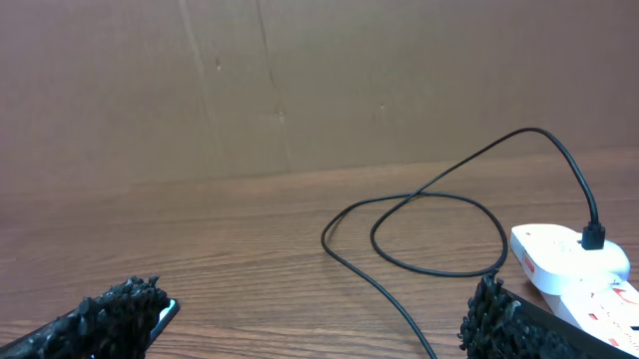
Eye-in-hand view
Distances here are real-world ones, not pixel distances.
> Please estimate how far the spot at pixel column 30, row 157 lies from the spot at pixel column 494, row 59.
100.3 centimeters
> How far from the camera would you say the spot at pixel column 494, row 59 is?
52.3 centimeters
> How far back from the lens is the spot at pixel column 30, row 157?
75.6 centimeters
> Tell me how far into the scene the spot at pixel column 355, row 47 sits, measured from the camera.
55.0 centimeters
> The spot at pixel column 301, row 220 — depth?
49.0 centimeters
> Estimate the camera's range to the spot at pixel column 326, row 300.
33.8 centimeters
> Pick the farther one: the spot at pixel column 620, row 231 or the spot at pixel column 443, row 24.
the spot at pixel column 443, row 24
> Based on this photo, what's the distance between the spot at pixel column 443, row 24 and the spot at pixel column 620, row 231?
37.0 centimeters
